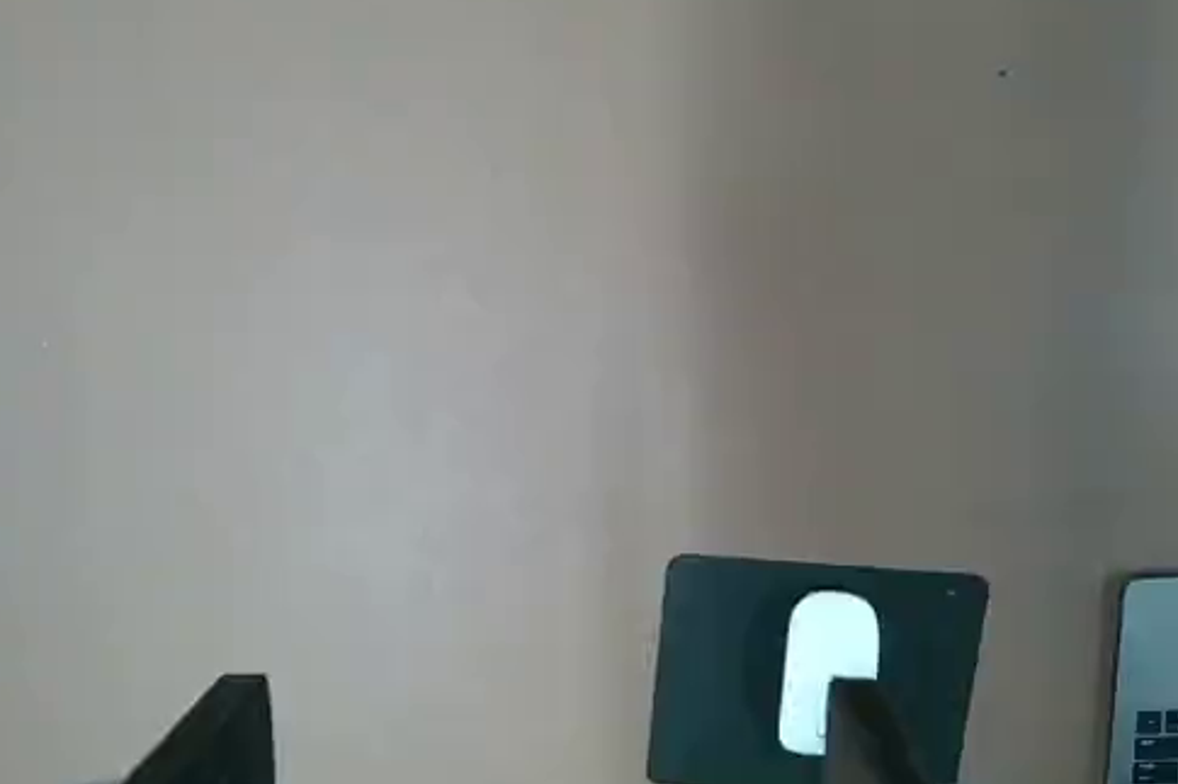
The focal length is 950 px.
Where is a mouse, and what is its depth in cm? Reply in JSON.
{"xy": [831, 637], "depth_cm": 59.9}
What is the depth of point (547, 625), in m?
0.60
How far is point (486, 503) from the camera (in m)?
0.59
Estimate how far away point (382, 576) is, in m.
0.59
